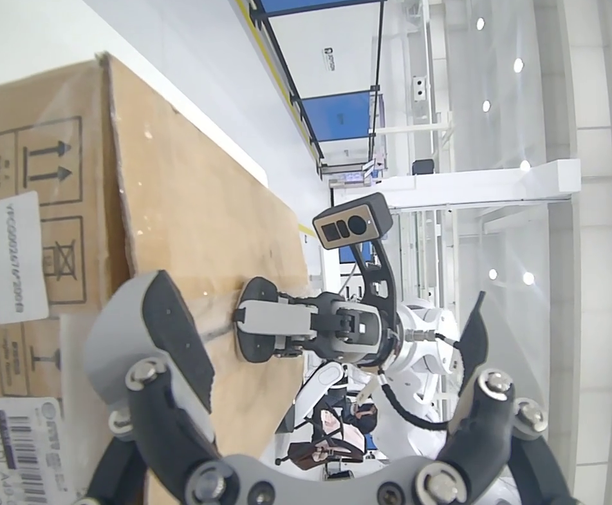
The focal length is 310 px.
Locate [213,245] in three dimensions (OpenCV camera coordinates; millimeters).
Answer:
(-55, -4, 187)

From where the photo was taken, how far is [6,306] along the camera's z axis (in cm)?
12.5

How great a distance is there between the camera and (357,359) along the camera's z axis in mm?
249

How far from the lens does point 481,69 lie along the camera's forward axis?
542.1 cm

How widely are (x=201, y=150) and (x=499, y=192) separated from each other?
5689 millimetres

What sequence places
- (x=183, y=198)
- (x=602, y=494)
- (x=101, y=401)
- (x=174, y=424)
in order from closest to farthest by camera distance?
(x=174, y=424) < (x=101, y=401) < (x=183, y=198) < (x=602, y=494)

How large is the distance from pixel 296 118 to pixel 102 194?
15.201 ft

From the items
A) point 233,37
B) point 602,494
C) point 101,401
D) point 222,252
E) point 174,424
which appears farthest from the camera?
point 602,494

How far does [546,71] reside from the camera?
4.352 meters

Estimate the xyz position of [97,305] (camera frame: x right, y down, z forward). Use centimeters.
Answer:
(-7.8, 2.0, 11.6)

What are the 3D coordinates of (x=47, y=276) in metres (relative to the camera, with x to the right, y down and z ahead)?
(-0.101, 0.009, 0.121)

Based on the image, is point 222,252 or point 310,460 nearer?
point 222,252

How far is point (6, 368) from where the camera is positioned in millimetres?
123

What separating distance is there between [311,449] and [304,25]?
3862mm

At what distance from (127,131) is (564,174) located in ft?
17.855

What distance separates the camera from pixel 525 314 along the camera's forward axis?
5.077 m

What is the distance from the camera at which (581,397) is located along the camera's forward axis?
3.854m

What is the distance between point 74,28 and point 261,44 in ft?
10.857

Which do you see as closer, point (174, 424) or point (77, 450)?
point (174, 424)

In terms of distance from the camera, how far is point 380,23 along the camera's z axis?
292.2 cm

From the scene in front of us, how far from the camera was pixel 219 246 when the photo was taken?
0.194 m

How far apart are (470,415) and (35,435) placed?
0.534 ft

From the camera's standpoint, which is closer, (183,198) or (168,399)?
(168,399)
